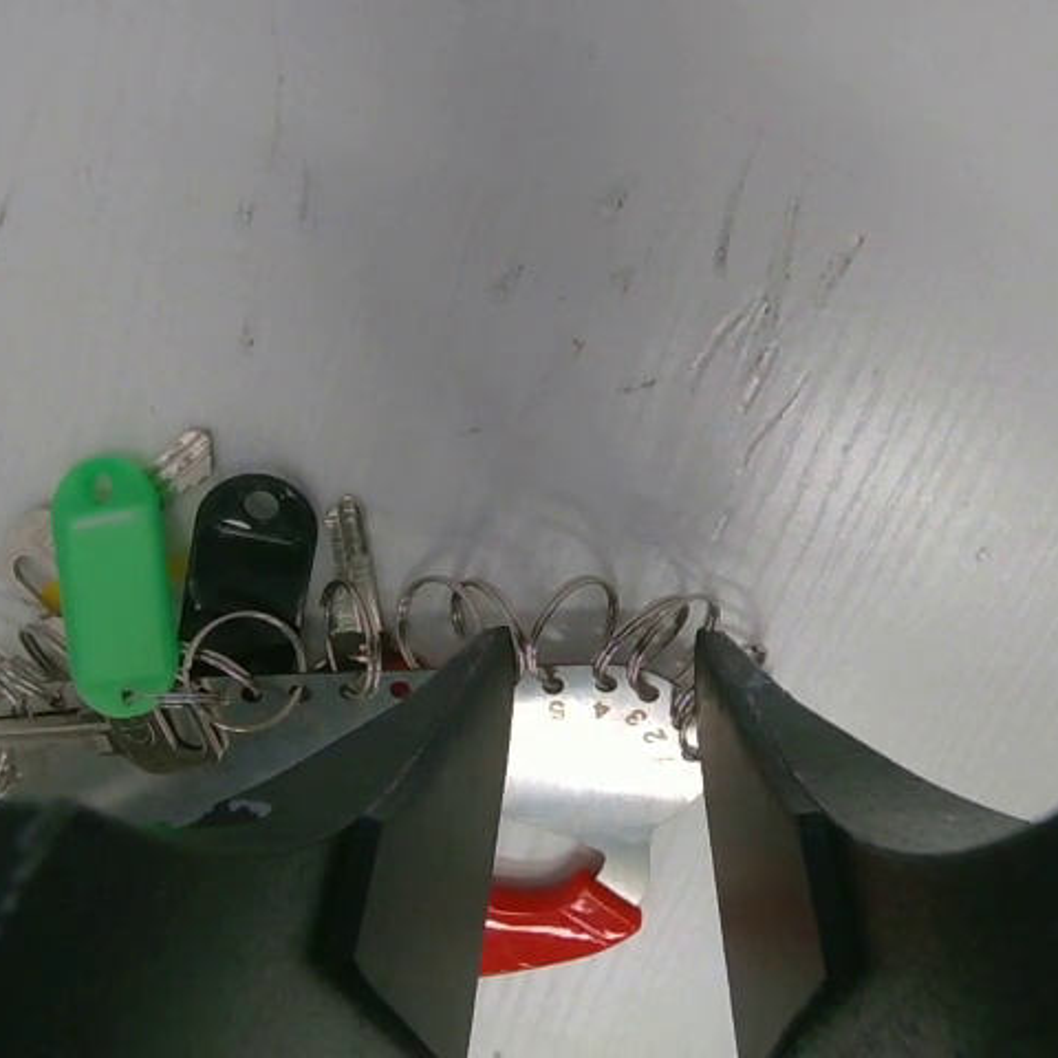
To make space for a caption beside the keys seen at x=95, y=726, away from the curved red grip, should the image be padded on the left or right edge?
Left
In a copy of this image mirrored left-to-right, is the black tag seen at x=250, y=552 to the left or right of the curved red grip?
Right
